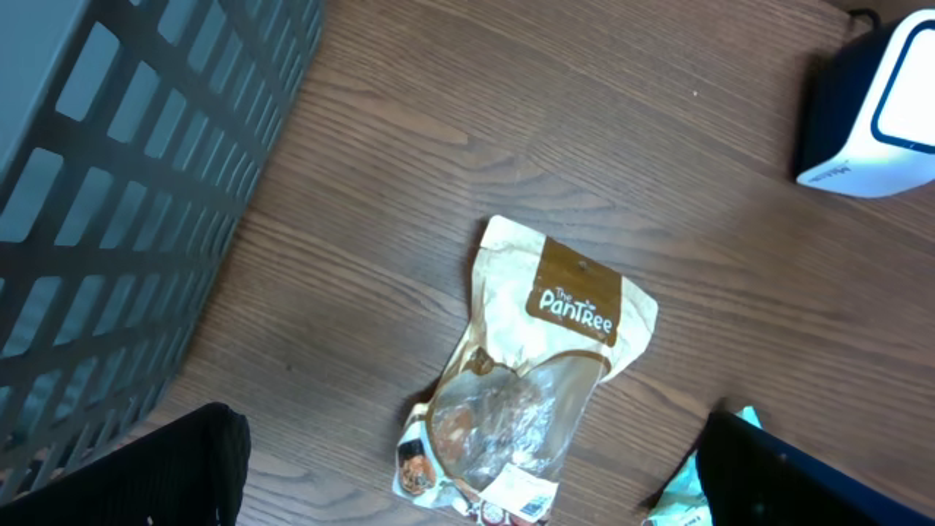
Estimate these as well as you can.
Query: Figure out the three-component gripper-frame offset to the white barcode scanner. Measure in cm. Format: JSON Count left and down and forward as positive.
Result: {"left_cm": -29.8, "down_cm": -1.2, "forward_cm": 29.1}
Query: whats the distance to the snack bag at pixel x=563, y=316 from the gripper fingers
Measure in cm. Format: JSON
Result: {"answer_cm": 24.5}
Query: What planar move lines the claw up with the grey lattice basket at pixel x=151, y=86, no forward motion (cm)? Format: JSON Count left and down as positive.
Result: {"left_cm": 11.0, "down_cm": -5.6}
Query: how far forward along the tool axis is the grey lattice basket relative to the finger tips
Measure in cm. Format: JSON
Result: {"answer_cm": 10.3}
